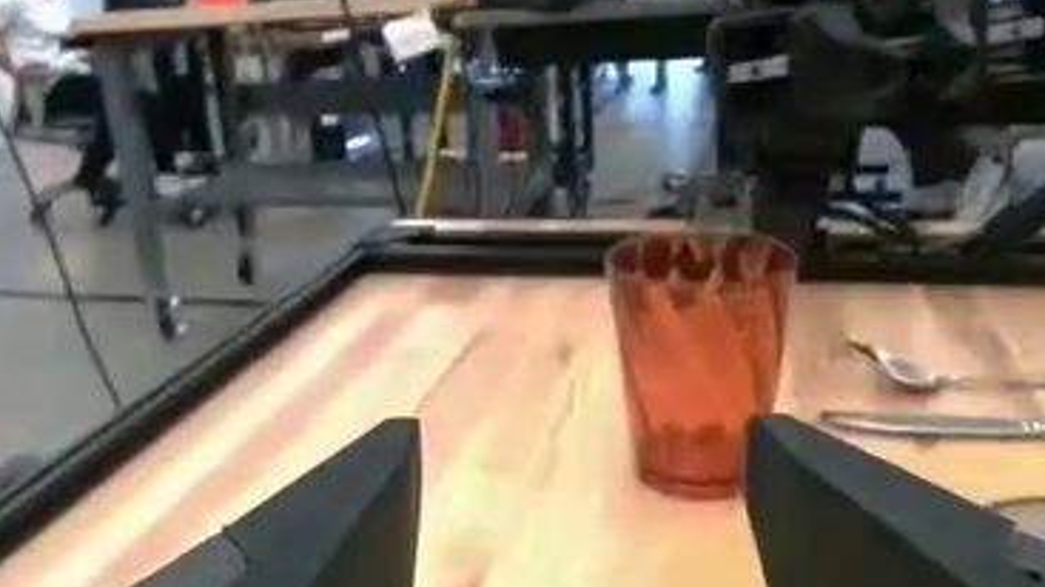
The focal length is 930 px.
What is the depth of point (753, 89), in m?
0.53
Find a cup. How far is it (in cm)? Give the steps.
Position in the image: (699, 406)
Edges: (703, 235), (703, 497)
Apparent span = 497 - 235 = 262 px
Actual span ~ 13.1 cm
Depth = focal length * actual span / apparent span = 930 * 13.1 / 262 = 46.5 cm
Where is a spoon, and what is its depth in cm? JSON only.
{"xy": [901, 369], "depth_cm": 56.3}
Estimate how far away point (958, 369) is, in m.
0.56
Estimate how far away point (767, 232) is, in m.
0.73
